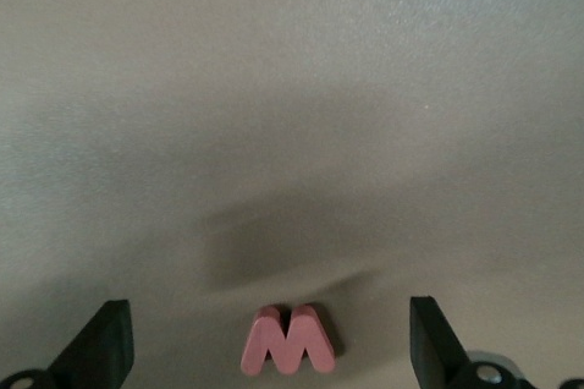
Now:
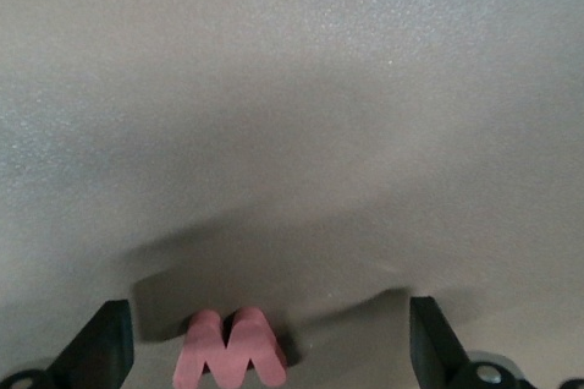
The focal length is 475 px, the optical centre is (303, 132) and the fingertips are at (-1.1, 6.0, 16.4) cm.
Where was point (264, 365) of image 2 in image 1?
[316, 354]
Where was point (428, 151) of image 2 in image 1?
[429, 154]
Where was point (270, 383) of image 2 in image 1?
[321, 369]
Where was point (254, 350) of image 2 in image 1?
[308, 341]
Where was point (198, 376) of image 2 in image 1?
[262, 361]
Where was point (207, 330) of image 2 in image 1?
[269, 322]
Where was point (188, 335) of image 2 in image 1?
[254, 326]
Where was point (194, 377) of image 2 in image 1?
[259, 362]
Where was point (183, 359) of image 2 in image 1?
[250, 346]
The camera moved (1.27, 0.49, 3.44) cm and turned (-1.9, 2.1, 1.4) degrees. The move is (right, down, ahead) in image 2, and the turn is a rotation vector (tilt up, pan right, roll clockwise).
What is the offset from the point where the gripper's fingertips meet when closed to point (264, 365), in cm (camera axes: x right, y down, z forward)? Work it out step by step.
Match in image 1: (316, 354)
Lens distortion: small
Corrected for the turn = (316, 354) rotated by (1.9, -2.1, -1.4) degrees = (304, 335)
Parallax in x = 304 − 264 = 40 px
Pixels from centre = 304 − 303 = 1 px
Depth = (focal length × move right − pixels from centre × move ahead) / parallax = (475 × 1.27 − 1 × 3.44) / 40 = (603.25 − 3.44) / 40 = 599.81 / 40 = 15.0 cm
Right of the camera = (x − centre x) × depth / focal length = (264 − 303) × 15.0 / 475 = -1.2 cm
Down from the camera = (y − centre y) × depth / focal length = (365 − 132) × 15.0 / 475 = 7.4 cm
From the fingertips = (right, down, depth) − fingertips = (-1.2, 7.4, 15.0) − (-1.1, 6.0, 16.4) = (-0.1, 1.4, -1.4) cm
Between the fingers? maybe
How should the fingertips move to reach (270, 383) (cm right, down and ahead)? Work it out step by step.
Match in image 1: (321, 369)
Lens distortion: small
Corrected for the turn = (321, 369) rotated by (1.9, -2.1, -1.4) degrees = (309, 349)
Parallax in x = 309 − 270 = 39 px
Pixels from centre = 309 − 303 = 6 px
Depth = (focal length × move right − pixels from centre × move ahead) / parallax = (475 × 1.27 − 6 × 3.44) / 39 = (603.25 − 20.64) / 39 = 582.61 / 39 = 14.9 cm
Right of the camera = (x − centre x) × depth / focal length = (270 − 303) × 14.9 / 475 = -1.0 cm
Down from the camera = (y − centre y) × depth / focal length = (383 − 132) × 14.9 / 475 = 7.9 cm
From the fingertips = (right, down, depth) − fingertips = (-1.0, 7.9, 14.9) − (-1.1, 6.0, 16.4) = (0.1, 1.9, -1.5) cm
Between the fingers? maybe
